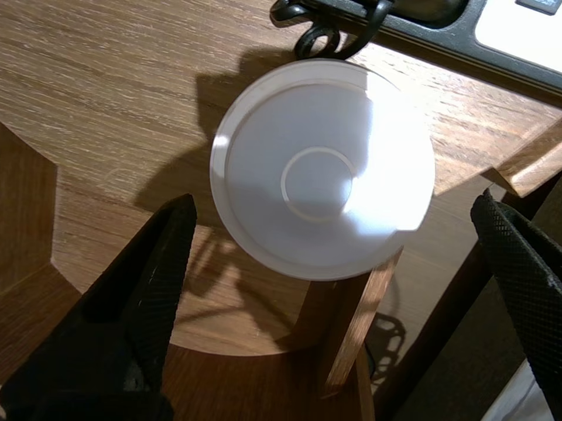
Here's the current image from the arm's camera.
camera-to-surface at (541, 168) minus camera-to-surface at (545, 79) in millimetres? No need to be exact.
28 millimetres more distance.

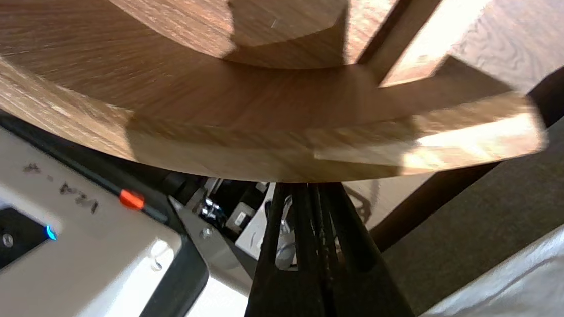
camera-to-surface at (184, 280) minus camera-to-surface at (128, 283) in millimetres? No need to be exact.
41 millimetres more distance.

